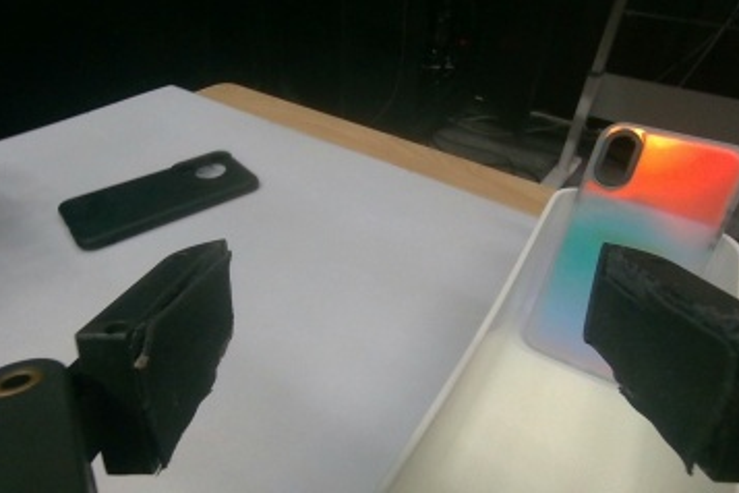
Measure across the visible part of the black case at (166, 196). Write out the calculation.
True size ≈ 16.1 cm
Edge pixels: (69, 229), (247, 169)
Apparent size = √((247 − 69)² + (229 − 169)²) = 188 px
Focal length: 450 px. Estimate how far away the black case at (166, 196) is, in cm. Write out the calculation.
Depth = focal length × true size ÷ apparent size = 450 × 16.1 ÷ 188 = 38.5 cm
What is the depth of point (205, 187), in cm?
41.8
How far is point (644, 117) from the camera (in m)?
1.491
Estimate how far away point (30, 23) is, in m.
1.009
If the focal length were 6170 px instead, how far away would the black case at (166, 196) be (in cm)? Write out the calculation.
Depth = focal length × true size ÷ apparent size = 6170 × 16.1 ÷ 188 = 528.4 cm
